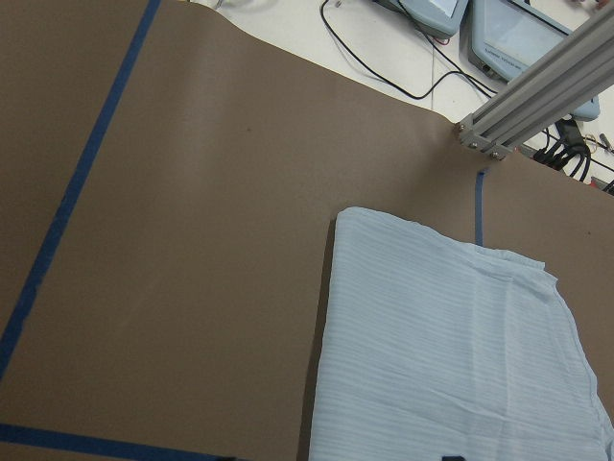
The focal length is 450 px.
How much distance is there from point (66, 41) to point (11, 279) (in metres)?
0.215

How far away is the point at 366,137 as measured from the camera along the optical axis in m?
0.487

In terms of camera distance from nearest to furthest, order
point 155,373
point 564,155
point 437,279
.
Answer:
point 155,373
point 437,279
point 564,155

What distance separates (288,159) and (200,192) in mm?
96

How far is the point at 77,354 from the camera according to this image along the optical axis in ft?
1.009

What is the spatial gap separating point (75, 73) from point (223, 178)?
0.152 meters

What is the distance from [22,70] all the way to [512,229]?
51.8 centimetres

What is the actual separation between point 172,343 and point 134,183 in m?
0.134

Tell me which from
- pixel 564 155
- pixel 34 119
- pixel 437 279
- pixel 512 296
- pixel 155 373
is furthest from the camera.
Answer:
pixel 564 155

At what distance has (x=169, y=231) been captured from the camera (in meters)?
0.364

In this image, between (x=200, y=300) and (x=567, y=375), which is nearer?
(x=200, y=300)

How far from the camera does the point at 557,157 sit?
70.9cm

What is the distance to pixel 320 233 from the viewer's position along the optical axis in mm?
421

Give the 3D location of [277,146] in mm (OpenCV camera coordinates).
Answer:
(-29, -85, 437)

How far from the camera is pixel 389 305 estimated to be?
42.0 centimetres

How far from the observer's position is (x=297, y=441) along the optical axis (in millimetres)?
344

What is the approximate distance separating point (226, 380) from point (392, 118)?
339 millimetres

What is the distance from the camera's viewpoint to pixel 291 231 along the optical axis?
40.9 cm

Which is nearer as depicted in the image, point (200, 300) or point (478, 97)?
point (200, 300)

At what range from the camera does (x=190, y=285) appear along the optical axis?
355 millimetres

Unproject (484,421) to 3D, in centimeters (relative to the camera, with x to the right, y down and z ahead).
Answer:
(16.4, 17.5, 41.4)

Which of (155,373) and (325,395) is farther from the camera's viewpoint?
(325,395)

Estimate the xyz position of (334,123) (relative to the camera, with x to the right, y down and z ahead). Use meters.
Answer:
(0.029, -0.117, 0.476)
